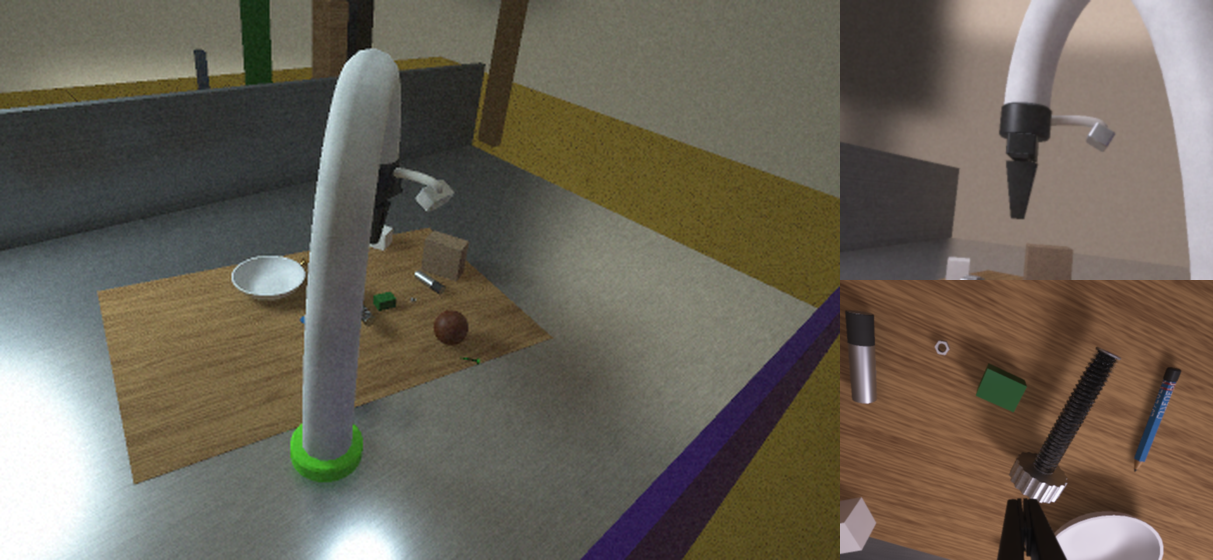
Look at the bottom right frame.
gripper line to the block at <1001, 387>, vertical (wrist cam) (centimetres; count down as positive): -3.1
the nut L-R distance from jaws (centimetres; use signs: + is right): -5.6
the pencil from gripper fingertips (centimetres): 16.4
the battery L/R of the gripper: left
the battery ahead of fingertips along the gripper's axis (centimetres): 10.4
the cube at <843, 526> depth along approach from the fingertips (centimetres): 8.5
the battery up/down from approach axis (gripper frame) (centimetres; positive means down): -5.5
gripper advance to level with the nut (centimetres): 11.8
